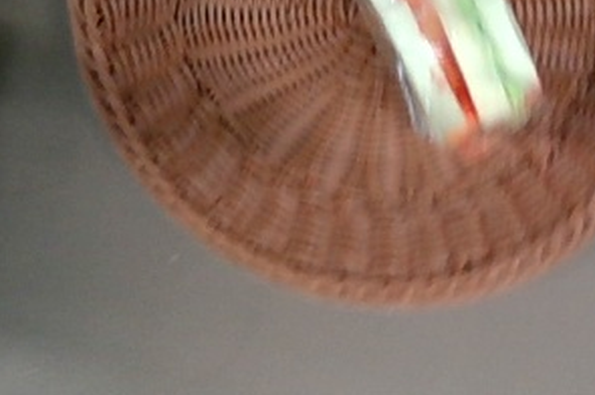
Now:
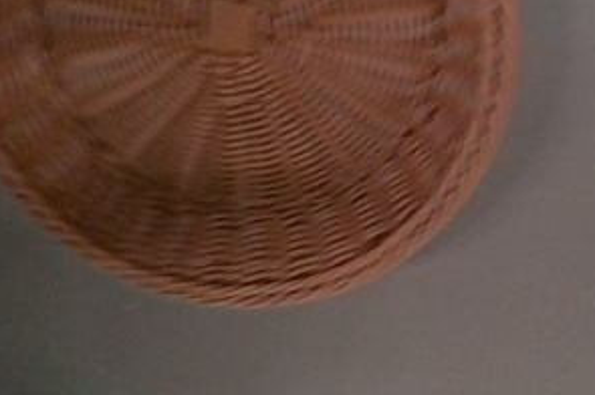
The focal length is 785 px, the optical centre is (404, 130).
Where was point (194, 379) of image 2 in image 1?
[216, 345]
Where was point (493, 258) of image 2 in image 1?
[558, 301]
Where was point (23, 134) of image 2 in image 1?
[133, 61]
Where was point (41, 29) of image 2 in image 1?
out of view
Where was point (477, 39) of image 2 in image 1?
out of view
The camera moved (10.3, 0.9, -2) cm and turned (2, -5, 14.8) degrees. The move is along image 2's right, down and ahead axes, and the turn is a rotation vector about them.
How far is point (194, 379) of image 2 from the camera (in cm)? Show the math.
Same point in image 1: (216, 345)
Lens distortion: small
With the camera's turn undone = (216, 345) rotated by (-2, 5, -14.8) degrees = (349, 404)
Parallax in x = 349 - 194 = 155 px
Pixels from centre = 349 - 404 = -55 px
Depth = (focal length × move right - pixels from centre × move ahead) / parallax = (785 × 10.3 - (-55) × (-2)) / 155 = (8085.5 - 110) / 155 = 7975.5 / 155 = 51.5 cm
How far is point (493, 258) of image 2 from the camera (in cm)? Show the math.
Same point in image 1: (558, 301)
Lens distortion: small
With the camera's turn undone = (558, 301) rotated by (-2, 5, -14.8) degrees = (675, 278)
Parallax in x = 675 - 493 = 182 px
Pixels from centre = 675 - 404 = 271 px
Depth = (focal length × move right - pixels from centre × move ahead) / parallax = (785 × 10.3 - 271 × (-2)) / 182 = (8085.5 - (-542)) / 182 = 8627.5 / 182 = 47.4 cm
